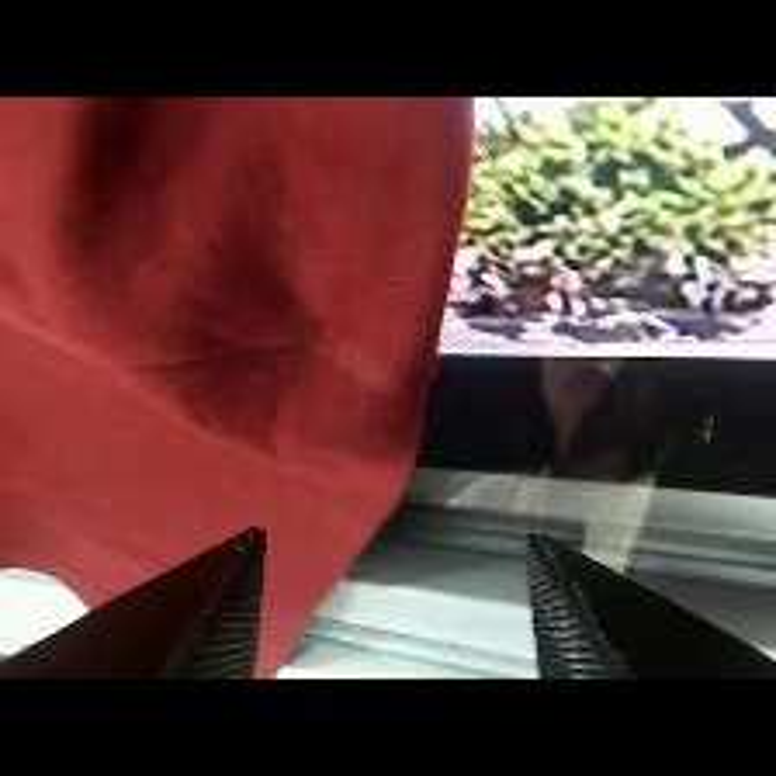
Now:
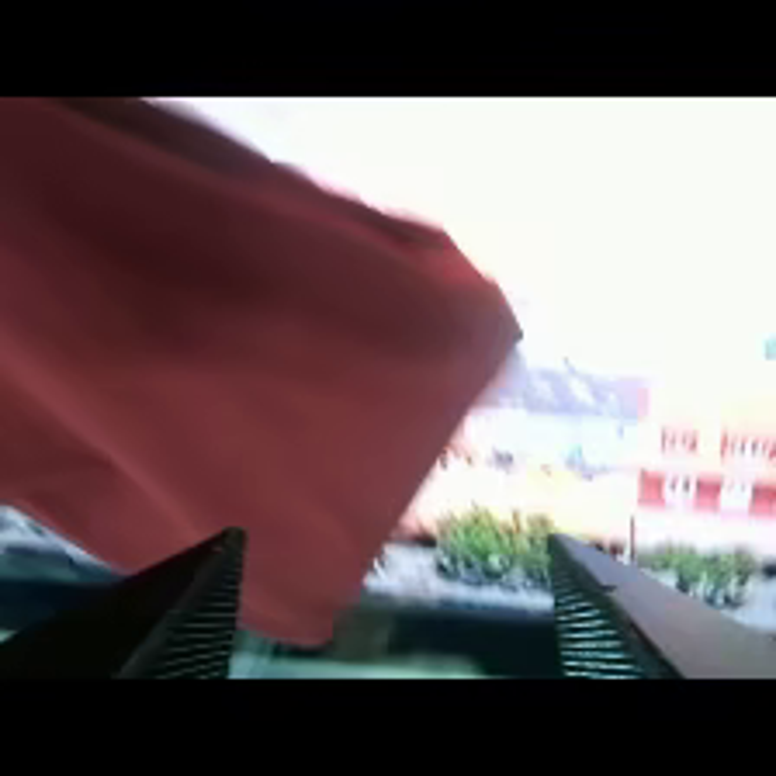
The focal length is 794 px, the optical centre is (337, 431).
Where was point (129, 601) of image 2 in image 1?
on the gripper
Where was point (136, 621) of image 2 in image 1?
on the gripper
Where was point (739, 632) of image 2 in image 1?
on the gripper
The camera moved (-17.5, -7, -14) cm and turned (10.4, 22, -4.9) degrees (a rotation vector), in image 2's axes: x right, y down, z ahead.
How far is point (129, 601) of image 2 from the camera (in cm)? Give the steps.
Match in image 1: it moves with the camera, so can't triangulate
Depth by eye: about 12.5 cm
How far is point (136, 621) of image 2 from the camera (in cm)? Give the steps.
Match in image 1: it moves with the camera, so can't triangulate
Depth by eye: about 11.8 cm
